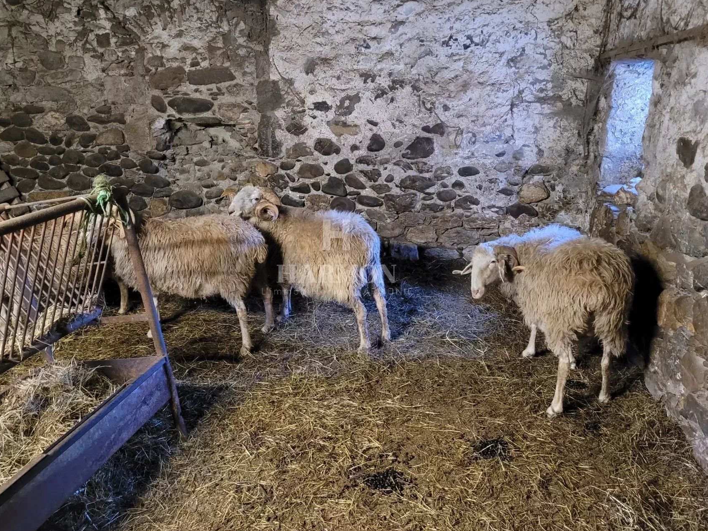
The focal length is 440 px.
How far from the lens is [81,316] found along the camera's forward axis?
2.47m

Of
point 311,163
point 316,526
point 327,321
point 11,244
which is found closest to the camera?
point 11,244

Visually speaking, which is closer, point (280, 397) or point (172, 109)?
point (280, 397)

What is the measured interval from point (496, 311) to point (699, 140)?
232cm

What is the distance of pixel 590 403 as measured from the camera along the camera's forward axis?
329 centimetres

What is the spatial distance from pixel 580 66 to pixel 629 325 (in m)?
2.71

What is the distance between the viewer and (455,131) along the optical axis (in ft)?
16.2

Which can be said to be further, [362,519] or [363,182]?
[363,182]

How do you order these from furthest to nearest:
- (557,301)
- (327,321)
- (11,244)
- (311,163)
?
(311,163)
(327,321)
(557,301)
(11,244)

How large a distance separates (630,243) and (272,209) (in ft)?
10.1

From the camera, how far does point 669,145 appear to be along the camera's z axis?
3.18 metres

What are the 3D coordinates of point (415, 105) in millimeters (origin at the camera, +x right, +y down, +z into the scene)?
(684, -1789, 4898)

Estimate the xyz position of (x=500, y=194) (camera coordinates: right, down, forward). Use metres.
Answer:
(1.68, -0.82, 5.11)

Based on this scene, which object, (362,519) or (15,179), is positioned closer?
(362,519)

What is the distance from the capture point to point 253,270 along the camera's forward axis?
3.97 m

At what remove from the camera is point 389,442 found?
295 centimetres

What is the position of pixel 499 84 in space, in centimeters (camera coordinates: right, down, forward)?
(154, -193, 468)

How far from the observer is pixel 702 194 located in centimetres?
275

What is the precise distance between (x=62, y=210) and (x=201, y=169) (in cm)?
364

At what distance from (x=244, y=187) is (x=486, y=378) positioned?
2.92 m

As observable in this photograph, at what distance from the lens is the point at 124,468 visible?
2.69 m

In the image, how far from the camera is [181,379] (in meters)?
3.58

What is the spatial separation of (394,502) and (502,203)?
366 centimetres
